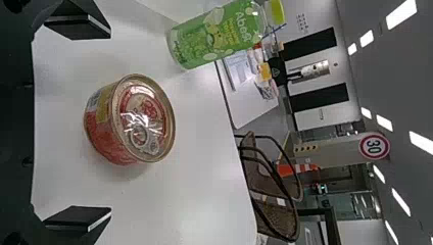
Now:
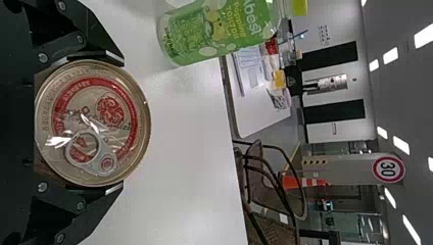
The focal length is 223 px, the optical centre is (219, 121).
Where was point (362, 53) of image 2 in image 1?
[340, 38]
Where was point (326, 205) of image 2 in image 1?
[320, 189]
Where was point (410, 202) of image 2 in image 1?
[397, 175]
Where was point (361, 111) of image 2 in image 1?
[344, 95]
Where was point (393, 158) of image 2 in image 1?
[378, 136]
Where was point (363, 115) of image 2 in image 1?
[346, 98]
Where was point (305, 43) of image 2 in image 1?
[285, 33]
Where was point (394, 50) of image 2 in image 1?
[369, 33]
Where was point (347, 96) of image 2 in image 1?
[330, 81]
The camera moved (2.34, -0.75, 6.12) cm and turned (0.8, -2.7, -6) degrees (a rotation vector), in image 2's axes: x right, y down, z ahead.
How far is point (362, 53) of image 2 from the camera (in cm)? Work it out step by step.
In image 1: (340, 38)
Lens distortion: small
Without the rotation = (340, 38) rotated by (-0.8, 2.7, 6) degrees = (361, 53)
Shift in x = 361 − 362 = -1 px, too small to triangulate
Depth by eye ≈ 661.6 cm
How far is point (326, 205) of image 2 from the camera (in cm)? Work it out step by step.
In image 1: (320, 189)
Lens distortion: small
Without the rotation = (320, 189) rotated by (-0.8, 2.7, 6) degrees = (325, 205)
Shift in x = 325 − 326 = -1 px, too small to triangulate
Depth by eye ≈ 665.0 cm
